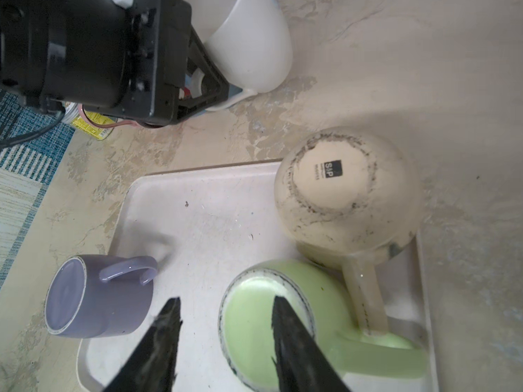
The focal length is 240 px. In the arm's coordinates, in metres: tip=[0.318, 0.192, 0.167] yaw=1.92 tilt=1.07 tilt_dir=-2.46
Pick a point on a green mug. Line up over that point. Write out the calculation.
Green mug: at (243, 321)
Spot straight below the gripper: (266, 315)
Error right in the image: about -0.014 m
Error up in the image: about -0.003 m
Image right, in the arm's axes = (cos(yaw), sin(yaw)) = (cos(1.92), sin(1.92)) = (-0.342, 0.940)
Image up, in the arm's axes = (-sin(yaw), cos(yaw)) = (-0.940, -0.342)
Move = error right * image right + error up * image up = -0.014 * (-0.342, 0.940) + (-0.003) * (-0.940, -0.342) = (0.008, -0.012) m
New position = tip + move = (0.318, 0.192) + (0.008, -0.012) = (0.326, 0.180) m
Distance to move = sqrt(0.008^2 + (-0.012)^2) = 0.014 m
Lined up before moving (within 0.02 m)? 0.014 < 0.02, so yes
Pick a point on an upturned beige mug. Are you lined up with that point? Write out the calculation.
Upturned beige mug: at (334, 180)
Spot straight below the gripper: (266, 315)
Error right in the image: about 0.048 m
Error up in the image: about 0.070 m
Image right, in the arm's axes = (cos(yaw), sin(yaw)) = (cos(1.92), sin(1.92)) = (-0.342, 0.940)
Image up, in the arm's axes = (-sin(yaw), cos(yaw)) = (-0.940, -0.342)
Move = error right * image right + error up * image up = 0.048 * (-0.342, 0.940) + 0.070 * (-0.940, -0.342) = (-0.082, 0.021) m
New position = tip + move = (0.318, 0.192) + (-0.082, 0.021) = (0.236, 0.213) m
Distance to move = sqrt((-0.082)^2 + 0.021^2) = 0.085 m
Lined up (within 0.02 m)? 0.085 >= 0.02, so no
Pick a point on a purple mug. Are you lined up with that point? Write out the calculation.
Purple mug: at (98, 295)
Spot straight below the gripper: (266, 315)
Error right in the image: about -0.199 m
Error up in the image: about 0.019 m
Image right, in the arm's axes = (cos(yaw), sin(yaw)) = (cos(1.92), sin(1.92)) = (-0.342, 0.940)
Image up, in the arm's axes = (-sin(yaw), cos(yaw)) = (-0.940, -0.342)
Move = error right * image right + error up * image up = -0.199 * (-0.342, 0.940) + 0.019 * (-0.940, -0.342) = (0.050, -0.194) m
New position = tip + move = (0.318, 0.192) + (0.050, -0.194) = (0.368, -0.002) m
Distance to move = sqrt(0.050^2 + (-0.194)^2) = 0.200 m
Lined up (within 0.02 m)? 0.200 >= 0.02, so no
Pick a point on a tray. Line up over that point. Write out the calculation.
Tray: at (203, 205)
Spot straight below the gripper: (266, 315)
Error right in the image: about -0.117 m
Error up in the image: about 0.122 m
Image right, in the arm's axes = (cos(yaw), sin(yaw)) = (cos(1.92), sin(1.92)) = (-0.342, 0.940)
Image up, in the arm's axes = (-sin(yaw), cos(yaw)) = (-0.940, -0.342)
Move = error right * image right + error up * image up = -0.117 * (-0.342, 0.940) + 0.122 * (-0.940, -0.342) = (-0.075, -0.152) m
New position = tip + move = (0.318, 0.192) + (-0.075, -0.152) = (0.243, 0.040) m
Distance to move = sqrt((-0.075)^2 + (-0.152)^2) = 0.169 m
Lined up before moving (within 0.02 m)? 0.169 >= 0.02, so no
